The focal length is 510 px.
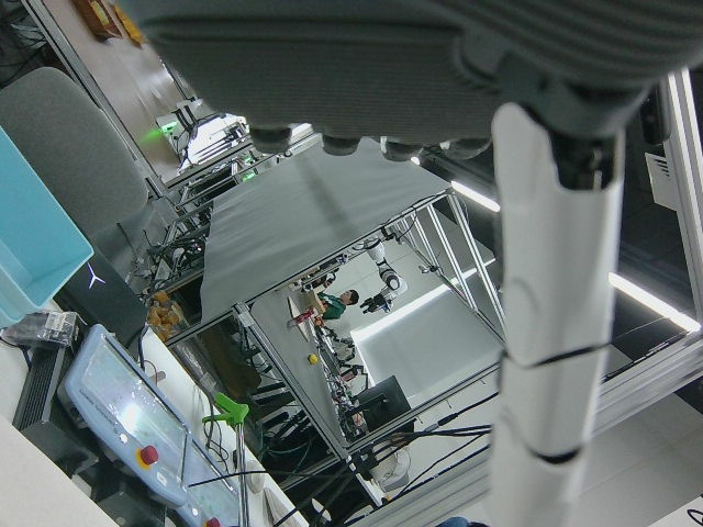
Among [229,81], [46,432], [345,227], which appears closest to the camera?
[229,81]

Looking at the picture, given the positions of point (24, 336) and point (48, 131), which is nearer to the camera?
point (24, 336)

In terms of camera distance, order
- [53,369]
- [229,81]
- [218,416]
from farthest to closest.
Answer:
1. [218,416]
2. [53,369]
3. [229,81]

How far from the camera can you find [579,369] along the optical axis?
10.5 centimetres

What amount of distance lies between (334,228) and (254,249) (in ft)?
1.842

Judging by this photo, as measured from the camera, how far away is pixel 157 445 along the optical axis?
2.859 feet

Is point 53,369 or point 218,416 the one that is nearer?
point 53,369

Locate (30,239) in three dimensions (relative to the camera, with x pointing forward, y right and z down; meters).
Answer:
(0.757, -0.483, -0.032)

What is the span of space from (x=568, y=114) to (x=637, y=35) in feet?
0.045

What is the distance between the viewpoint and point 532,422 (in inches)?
4.58

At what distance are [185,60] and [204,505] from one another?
1111 millimetres

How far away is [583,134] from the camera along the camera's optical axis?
7.6 centimetres

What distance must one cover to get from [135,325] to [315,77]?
1.201m

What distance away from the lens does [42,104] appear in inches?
53.22

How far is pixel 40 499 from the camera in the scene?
601 millimetres

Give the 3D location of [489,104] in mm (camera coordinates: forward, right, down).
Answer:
(88, 24, -27)

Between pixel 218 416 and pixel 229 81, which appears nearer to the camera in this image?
pixel 229 81

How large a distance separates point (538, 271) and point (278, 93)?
2.25 inches

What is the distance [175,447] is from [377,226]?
170.1 centimetres

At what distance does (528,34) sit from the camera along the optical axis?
0.066m

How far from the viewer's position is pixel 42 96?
4.417 ft

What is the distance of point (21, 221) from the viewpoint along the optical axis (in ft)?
2.454

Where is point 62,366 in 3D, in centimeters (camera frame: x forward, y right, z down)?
(80.1, -46.0, 16.6)
